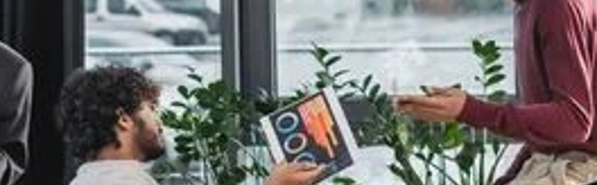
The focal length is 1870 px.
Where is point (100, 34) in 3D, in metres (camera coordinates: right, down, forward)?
(-0.58, -0.17, 5.55)

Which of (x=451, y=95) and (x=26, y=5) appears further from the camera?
(x=26, y=5)

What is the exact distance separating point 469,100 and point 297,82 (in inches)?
64.4

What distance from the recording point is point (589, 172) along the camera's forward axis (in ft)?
12.8

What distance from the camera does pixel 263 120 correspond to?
357 centimetres

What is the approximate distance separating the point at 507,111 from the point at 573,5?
0.27 metres

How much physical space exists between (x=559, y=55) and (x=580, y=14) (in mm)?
101

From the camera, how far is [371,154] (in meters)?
5.47

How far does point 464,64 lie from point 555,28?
5.27 ft

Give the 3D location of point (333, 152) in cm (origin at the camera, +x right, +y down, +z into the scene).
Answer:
(7, 12, 362)

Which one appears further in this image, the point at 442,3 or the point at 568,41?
the point at 442,3

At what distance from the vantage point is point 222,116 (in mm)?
5018

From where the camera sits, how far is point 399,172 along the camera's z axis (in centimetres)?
500

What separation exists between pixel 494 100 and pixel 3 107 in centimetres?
158

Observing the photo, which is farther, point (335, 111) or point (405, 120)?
point (405, 120)

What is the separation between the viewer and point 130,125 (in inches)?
139

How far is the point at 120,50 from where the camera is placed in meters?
5.57

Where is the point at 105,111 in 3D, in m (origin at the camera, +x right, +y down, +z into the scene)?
(-0.36, 0.04, 3.50)

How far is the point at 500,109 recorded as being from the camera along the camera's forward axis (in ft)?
12.7

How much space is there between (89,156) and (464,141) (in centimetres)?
169

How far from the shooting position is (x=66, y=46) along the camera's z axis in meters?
5.40
